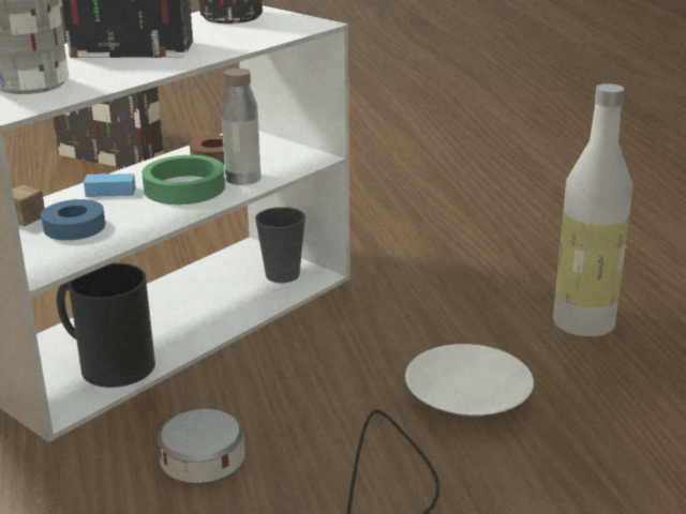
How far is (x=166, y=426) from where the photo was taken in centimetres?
103.4

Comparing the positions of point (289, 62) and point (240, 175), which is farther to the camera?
point (289, 62)

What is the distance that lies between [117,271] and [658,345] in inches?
25.37

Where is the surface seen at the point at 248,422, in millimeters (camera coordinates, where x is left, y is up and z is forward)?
(101, -177, 1098)

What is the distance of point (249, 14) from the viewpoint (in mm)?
1233

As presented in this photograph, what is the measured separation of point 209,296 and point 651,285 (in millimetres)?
583

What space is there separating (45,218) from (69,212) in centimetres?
3.8

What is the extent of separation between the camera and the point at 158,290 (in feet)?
4.42

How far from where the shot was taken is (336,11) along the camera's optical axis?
2738 millimetres

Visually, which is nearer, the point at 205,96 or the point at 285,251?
the point at 285,251

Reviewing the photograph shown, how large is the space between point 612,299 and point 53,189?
0.92 meters

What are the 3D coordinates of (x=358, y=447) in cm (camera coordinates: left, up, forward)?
(-1.6, -19.5, 105.2)

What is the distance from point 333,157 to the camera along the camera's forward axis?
51.31 inches

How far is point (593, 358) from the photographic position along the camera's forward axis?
120.5 centimetres

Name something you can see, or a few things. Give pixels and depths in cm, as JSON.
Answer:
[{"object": "mug", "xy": [110, 324], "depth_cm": 111.2}, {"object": "bottle", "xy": [594, 226], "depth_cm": 118.3}]

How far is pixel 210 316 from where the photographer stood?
1.29 m

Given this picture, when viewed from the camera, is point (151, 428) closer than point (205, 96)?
Yes

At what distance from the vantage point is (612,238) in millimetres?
1190
